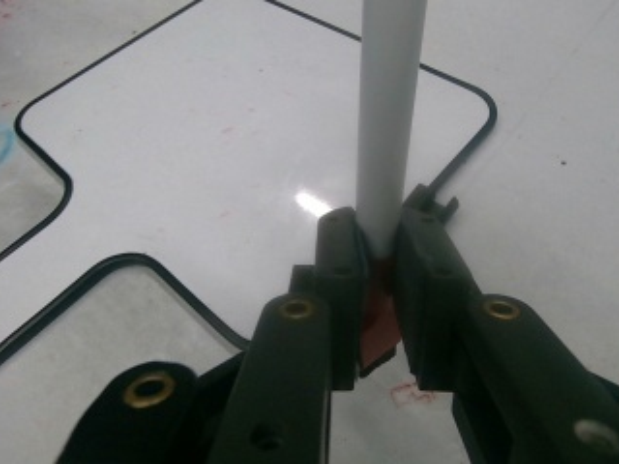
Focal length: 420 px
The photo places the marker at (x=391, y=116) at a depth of 78 mm.
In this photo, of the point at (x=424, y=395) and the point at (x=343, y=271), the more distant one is the point at (x=424, y=395).
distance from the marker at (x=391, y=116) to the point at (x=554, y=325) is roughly 106 mm
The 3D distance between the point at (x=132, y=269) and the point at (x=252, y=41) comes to 146 mm.
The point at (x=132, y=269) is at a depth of 175 mm.
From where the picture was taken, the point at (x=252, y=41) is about 242 mm away.
